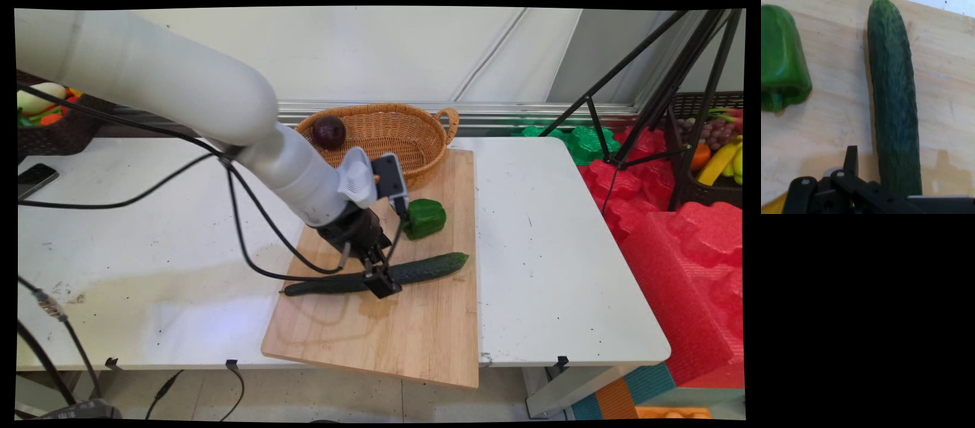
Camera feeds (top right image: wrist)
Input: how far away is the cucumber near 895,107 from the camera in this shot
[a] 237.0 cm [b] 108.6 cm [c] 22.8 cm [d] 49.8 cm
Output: c
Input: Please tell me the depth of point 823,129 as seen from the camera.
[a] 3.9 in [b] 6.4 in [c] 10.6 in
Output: c
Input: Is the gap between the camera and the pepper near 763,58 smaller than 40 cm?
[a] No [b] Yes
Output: b
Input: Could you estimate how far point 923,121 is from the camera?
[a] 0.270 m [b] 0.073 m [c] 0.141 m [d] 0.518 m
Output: a
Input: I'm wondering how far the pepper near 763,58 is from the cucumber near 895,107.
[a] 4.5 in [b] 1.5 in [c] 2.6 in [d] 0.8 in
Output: a
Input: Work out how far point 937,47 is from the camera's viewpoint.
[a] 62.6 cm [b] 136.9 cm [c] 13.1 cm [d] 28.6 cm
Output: d
